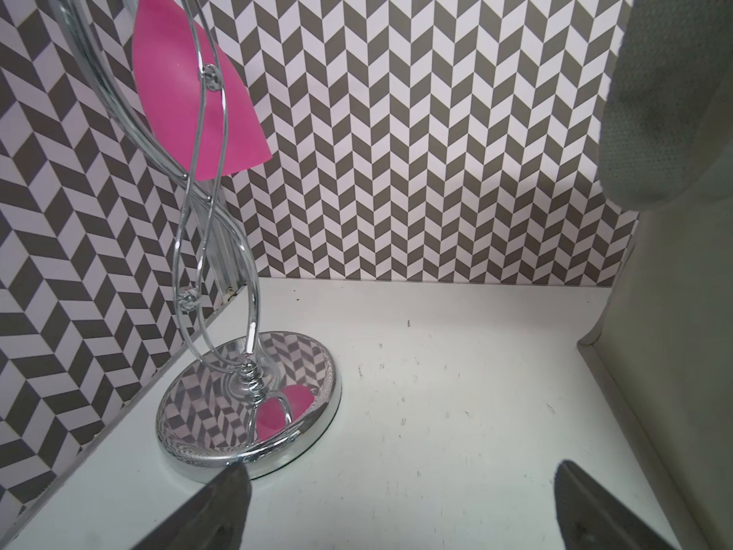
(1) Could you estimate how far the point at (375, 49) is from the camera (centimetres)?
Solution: 39.4 cm
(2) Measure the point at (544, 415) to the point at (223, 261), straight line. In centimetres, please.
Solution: 46.1 cm
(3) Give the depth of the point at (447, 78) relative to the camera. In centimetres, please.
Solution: 39.7 cm
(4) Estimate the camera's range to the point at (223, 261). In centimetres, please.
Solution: 48.9 cm
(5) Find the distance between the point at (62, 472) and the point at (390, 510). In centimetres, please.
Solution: 31.2 cm
